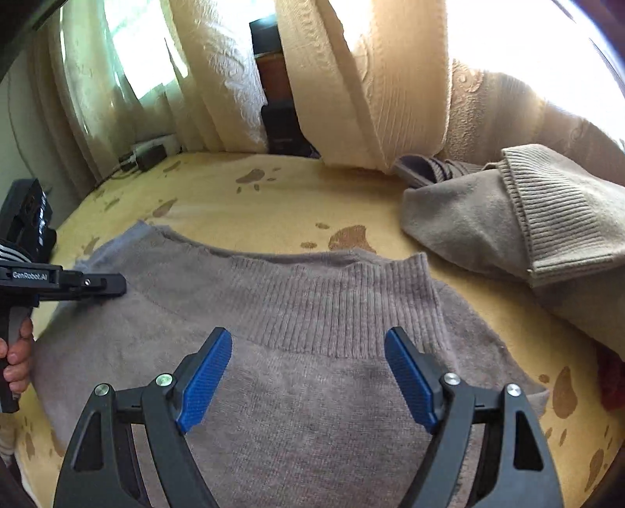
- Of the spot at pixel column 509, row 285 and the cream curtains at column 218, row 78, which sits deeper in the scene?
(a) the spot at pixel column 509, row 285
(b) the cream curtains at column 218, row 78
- (b)
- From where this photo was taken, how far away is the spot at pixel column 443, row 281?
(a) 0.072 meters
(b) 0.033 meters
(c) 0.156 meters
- (c)
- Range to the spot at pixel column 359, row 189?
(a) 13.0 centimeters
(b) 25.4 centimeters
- (b)
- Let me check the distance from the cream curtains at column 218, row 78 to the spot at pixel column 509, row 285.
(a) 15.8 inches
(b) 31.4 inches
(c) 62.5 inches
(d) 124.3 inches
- (a)
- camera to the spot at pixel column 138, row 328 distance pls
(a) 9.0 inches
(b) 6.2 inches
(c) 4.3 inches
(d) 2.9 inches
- (b)
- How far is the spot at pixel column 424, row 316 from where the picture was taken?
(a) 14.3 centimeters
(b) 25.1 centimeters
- (a)
